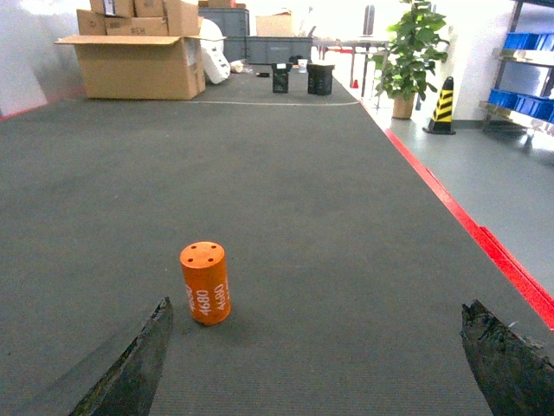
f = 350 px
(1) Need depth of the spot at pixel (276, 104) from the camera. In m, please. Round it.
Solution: ~1.44 m
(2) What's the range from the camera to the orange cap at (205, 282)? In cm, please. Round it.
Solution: ~34 cm
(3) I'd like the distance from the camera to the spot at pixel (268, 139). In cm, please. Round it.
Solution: ~98 cm
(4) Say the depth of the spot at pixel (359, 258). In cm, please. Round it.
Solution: ~48 cm
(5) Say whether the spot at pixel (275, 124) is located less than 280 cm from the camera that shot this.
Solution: yep
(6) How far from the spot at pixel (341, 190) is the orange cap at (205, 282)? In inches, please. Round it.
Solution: ~16 in
